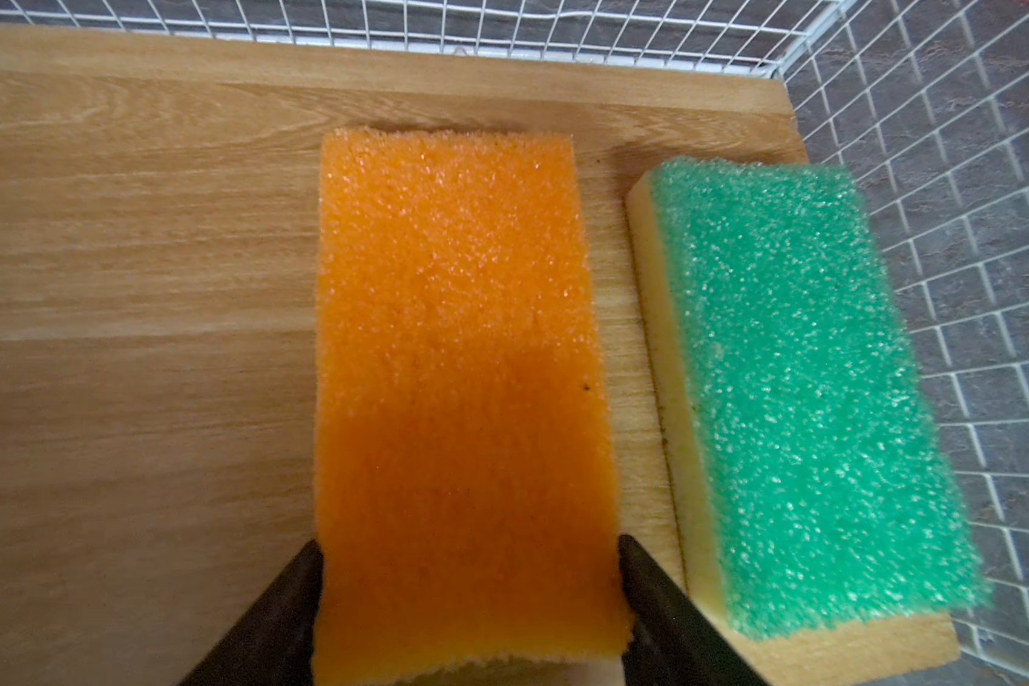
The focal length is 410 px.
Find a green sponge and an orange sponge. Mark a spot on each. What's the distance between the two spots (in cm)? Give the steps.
Green sponge: at (820, 507), depth ~ 10.0 cm
Orange sponge: at (465, 472), depth ~ 8.7 cm
Offset across the image ~ 8.8 cm
Depth offset = 10.0 - 8.7 = 1.3 cm
Distance = sqrt(offset across the image**2 + depth offset**2) = sqrt(8.8**2 + 1.3**2) = 8.9 cm
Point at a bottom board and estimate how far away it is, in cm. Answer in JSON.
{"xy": [106, 164], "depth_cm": 11.6}
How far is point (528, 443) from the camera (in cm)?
9.0
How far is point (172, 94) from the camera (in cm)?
12.5
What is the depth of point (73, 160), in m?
0.115
